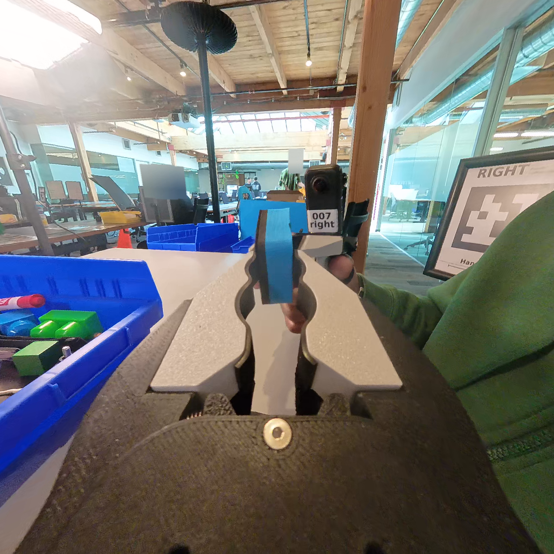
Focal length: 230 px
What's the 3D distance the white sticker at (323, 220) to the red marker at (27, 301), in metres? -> 0.396
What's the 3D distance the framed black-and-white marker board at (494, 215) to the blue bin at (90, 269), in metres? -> 0.786
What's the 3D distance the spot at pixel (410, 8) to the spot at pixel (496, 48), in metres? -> 1.284
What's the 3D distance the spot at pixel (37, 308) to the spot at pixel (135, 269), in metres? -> 0.166
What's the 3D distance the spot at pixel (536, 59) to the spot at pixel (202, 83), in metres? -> 3.650
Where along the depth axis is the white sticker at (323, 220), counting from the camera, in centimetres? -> 30.0
